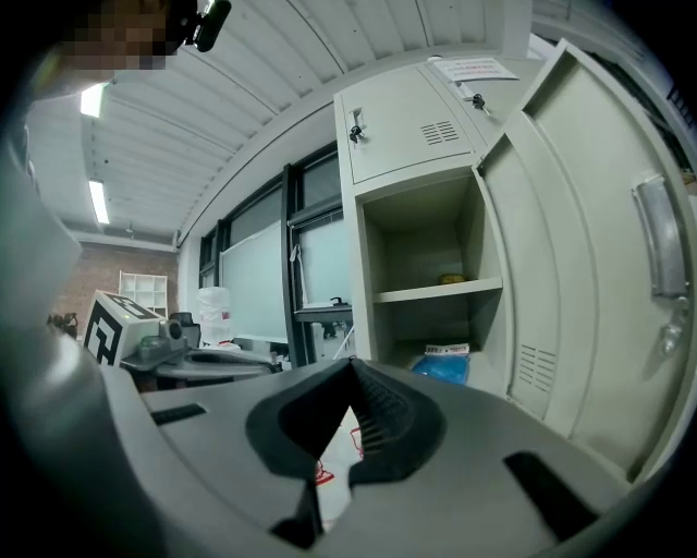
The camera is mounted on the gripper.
(1) Tell which is farther away: the spot at pixel (217, 209) or the spot at pixel (296, 242).
Solution: spot at pixel (217, 209)
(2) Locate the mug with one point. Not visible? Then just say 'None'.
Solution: None
(3) Does the spot at pixel (288, 267) appear deeper in the image than the blue bag? Answer yes or no. Not visible? Then just say 'None'.
Solution: Yes
